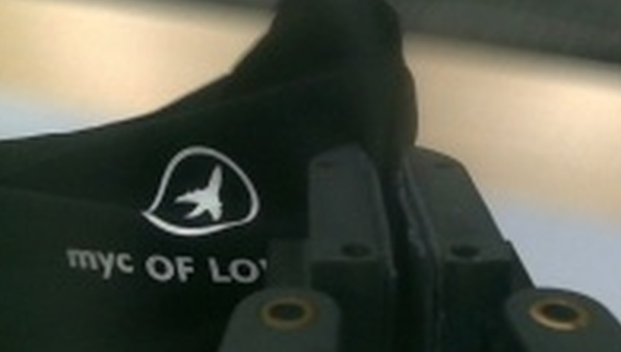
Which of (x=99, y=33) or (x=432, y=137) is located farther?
(x=99, y=33)

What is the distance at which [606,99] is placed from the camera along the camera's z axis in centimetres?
31.0

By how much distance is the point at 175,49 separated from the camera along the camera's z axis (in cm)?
36.2

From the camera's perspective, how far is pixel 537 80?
0.32 meters

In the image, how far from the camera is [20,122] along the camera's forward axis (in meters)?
0.30

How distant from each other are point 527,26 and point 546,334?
54.66 inches

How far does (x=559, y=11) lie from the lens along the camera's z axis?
1.38 m

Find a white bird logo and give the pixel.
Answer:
[198,198]

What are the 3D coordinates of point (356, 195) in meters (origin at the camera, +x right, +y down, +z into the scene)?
(0.006, 0.003, 0.093)

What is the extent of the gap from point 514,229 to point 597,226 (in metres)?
0.03

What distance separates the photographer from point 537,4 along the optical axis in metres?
1.39

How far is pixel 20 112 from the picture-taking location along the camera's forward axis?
30.4 cm

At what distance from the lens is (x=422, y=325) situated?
3.18 inches

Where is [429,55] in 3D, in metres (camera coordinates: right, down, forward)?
(0.059, -0.059, 0.337)

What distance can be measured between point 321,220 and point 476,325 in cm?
2.2

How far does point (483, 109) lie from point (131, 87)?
17.2 cm

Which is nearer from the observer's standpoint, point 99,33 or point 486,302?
point 486,302

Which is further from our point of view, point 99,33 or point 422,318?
point 99,33
